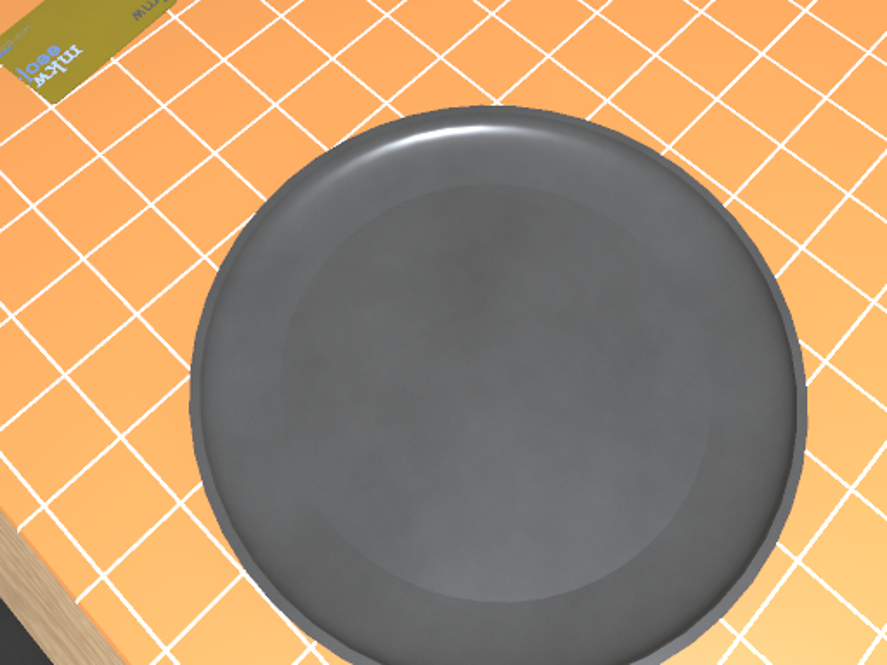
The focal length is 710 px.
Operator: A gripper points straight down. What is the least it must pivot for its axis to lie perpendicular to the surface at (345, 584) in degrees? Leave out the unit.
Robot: 16
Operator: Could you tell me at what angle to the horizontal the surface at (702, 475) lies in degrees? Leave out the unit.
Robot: 11
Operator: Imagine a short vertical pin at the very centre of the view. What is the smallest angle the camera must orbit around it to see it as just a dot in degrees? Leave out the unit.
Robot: 19
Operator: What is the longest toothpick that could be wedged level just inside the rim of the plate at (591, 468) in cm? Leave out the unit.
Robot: 24.4
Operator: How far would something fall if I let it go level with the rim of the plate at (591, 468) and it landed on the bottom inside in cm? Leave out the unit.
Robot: 1.5
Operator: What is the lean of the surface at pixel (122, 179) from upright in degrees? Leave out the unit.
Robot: 90
